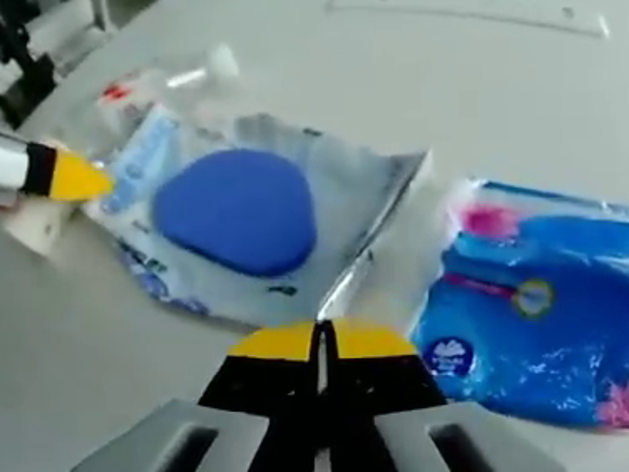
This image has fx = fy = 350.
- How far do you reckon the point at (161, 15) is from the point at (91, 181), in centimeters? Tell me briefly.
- I'd say 45.6 cm.
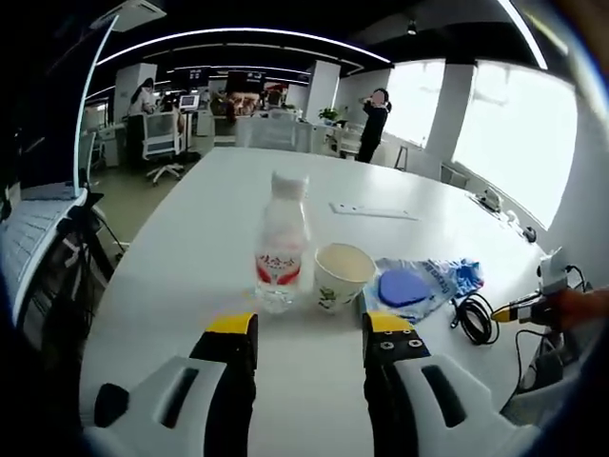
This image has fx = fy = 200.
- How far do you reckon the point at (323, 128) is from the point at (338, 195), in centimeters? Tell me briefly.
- I'd say 280.7 cm.
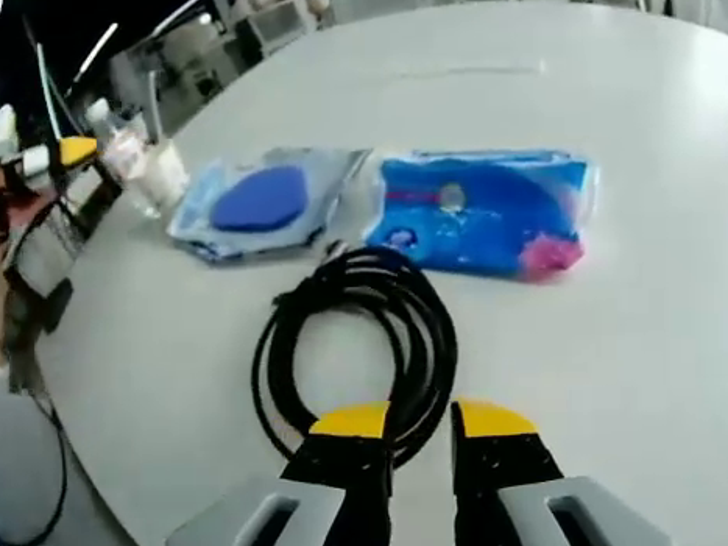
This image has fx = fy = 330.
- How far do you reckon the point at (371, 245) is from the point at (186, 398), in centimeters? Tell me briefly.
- I'd say 16.5 cm.
